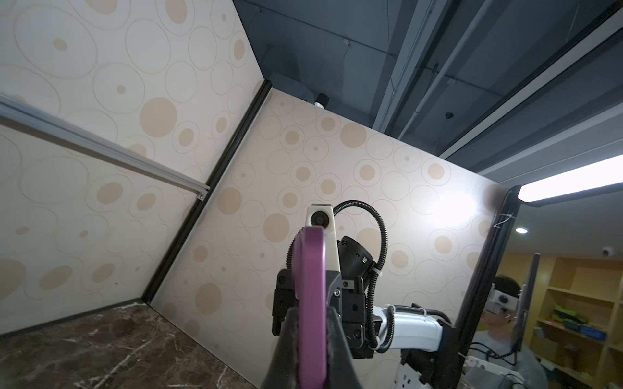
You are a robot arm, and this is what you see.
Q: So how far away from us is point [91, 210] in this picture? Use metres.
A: 0.543 m
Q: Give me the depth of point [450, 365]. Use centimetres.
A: 41.3 cm
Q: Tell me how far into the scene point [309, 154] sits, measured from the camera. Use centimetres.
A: 87.1 cm
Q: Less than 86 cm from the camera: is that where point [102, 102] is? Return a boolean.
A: True
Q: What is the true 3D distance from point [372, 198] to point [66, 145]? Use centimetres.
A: 82.2 cm
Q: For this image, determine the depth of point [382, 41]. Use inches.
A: 95.9 in
